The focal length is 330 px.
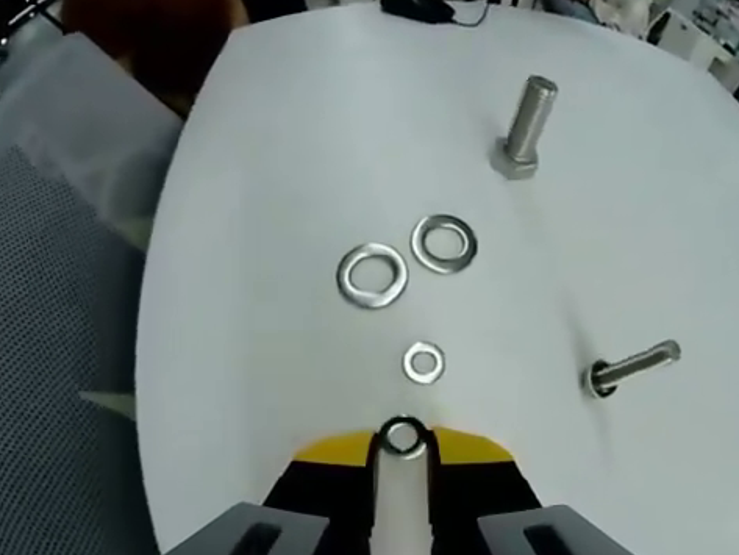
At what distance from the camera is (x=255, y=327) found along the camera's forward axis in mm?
162

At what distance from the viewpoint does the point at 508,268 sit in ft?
0.546

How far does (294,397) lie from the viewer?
5.70 inches

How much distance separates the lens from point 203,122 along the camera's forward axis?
9.94 inches

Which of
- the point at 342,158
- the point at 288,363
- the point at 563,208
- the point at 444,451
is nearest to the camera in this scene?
the point at 444,451

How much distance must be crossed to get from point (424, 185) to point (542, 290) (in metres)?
0.093

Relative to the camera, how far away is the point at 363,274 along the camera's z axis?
0.171 metres

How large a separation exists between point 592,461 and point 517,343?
0.076m

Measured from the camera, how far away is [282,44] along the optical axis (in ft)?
1.046

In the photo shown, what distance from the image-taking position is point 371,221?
0.185m

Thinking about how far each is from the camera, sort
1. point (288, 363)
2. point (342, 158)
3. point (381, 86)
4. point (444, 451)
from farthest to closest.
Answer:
1. point (381, 86)
2. point (342, 158)
3. point (288, 363)
4. point (444, 451)

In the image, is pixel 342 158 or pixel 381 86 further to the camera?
pixel 381 86

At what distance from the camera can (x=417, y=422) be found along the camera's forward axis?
0.437 ft

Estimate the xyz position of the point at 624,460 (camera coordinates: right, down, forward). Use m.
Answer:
(0.129, 0.094, 0.113)

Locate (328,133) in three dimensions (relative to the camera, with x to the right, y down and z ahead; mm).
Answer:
(-30, -104, 225)

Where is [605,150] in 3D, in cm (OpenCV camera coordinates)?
(19.3, -10.7, 20.9)

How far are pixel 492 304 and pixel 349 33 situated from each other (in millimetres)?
355

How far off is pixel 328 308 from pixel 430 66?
0.252 metres

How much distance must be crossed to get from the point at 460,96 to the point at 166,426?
0.310 m

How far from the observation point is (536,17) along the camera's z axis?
367mm

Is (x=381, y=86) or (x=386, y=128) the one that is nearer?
(x=386, y=128)

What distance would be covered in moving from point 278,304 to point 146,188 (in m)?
0.196
